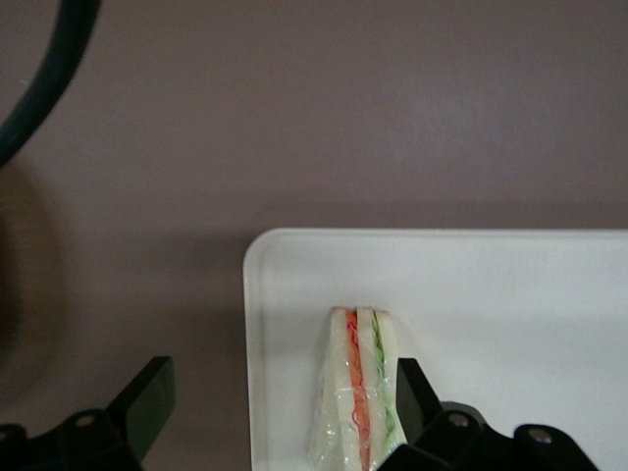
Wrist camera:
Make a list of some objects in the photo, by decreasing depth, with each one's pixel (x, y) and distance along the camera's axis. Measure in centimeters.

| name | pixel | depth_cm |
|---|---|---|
| white tray | [516, 327] | 29.5 |
| wrapped sandwich | [357, 428] | 25.2 |

